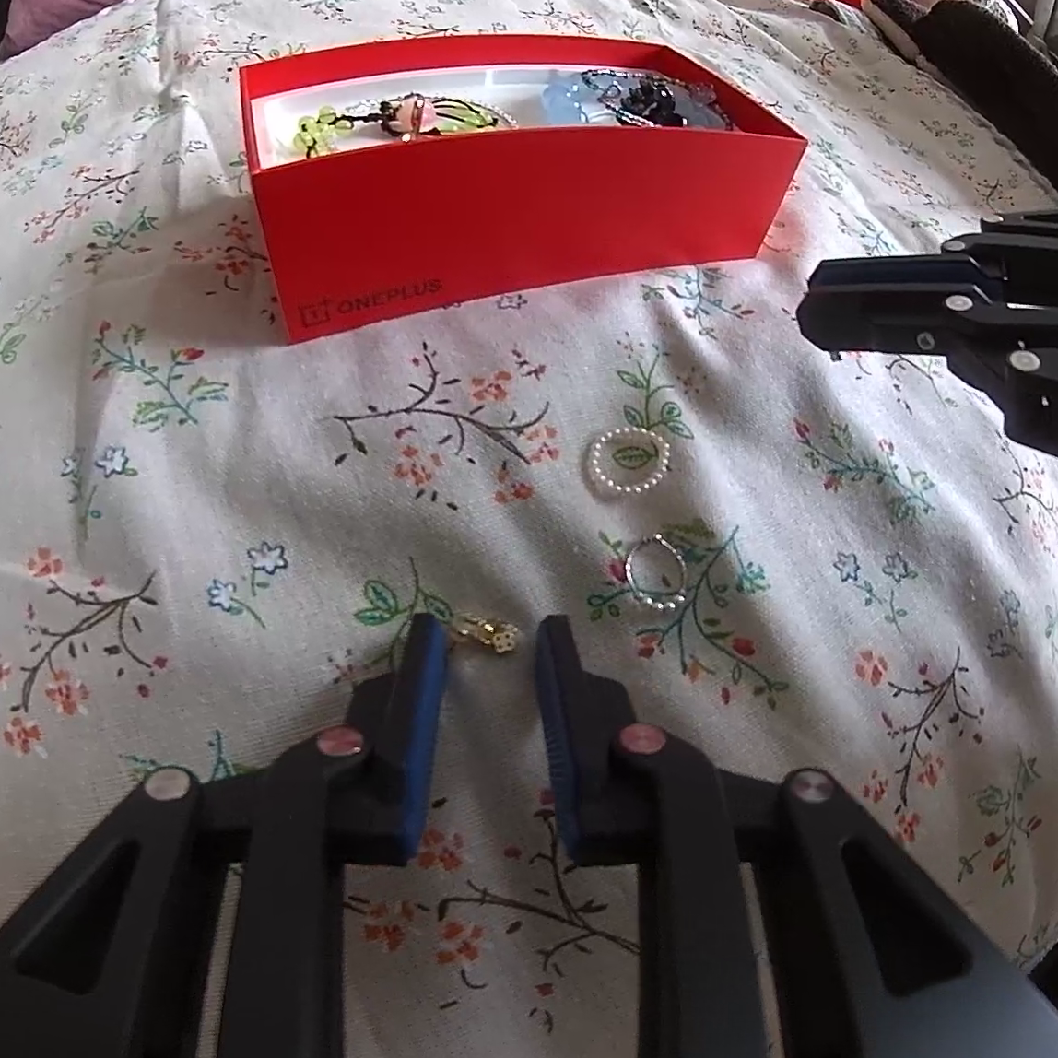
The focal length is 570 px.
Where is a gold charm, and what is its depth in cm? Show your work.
Position in the image: (492, 634)
Edges: (457, 619), (517, 643)
Size in pixels = sqrt((517 - 457)**2 + (643 - 619)**2) = 65 px
True size ~ 1.4 cm
Depth = focal length * true size / size in pixels = 570 * 1.4 / 65 = 12.3 cm
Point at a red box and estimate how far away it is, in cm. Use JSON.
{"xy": [390, 230], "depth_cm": 13.2}
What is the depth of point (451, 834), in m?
0.096
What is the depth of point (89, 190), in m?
0.181
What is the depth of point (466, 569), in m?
0.124
